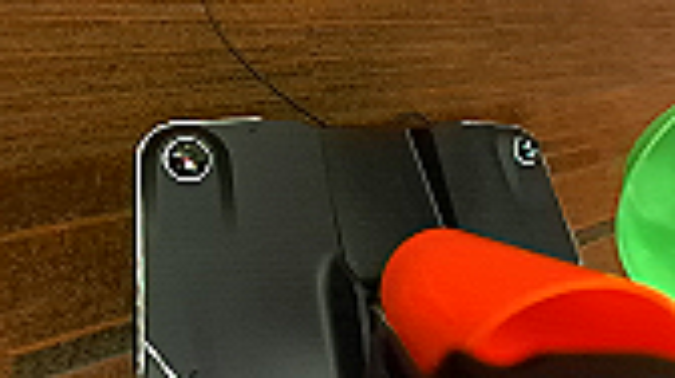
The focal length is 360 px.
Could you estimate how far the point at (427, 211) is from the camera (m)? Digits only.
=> 0.579
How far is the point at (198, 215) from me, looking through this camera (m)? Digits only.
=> 0.423
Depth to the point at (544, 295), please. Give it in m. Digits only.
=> 0.136
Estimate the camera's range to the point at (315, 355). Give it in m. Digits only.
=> 0.412
